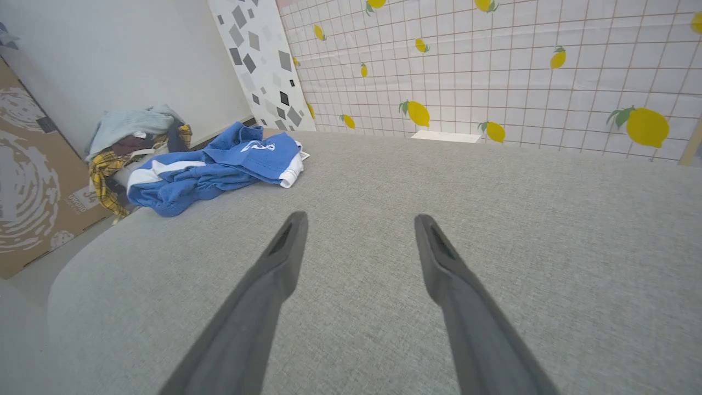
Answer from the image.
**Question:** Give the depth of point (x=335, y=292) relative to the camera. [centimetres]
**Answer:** 21.1 cm.

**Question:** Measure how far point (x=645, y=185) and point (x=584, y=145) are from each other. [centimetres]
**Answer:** 57.4 cm.

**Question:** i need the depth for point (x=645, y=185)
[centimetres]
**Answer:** 23.5 cm.

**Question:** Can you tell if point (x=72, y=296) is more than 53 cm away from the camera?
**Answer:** No.

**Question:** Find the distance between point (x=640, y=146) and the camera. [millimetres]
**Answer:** 612 mm.

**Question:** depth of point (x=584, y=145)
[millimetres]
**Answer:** 686 mm.

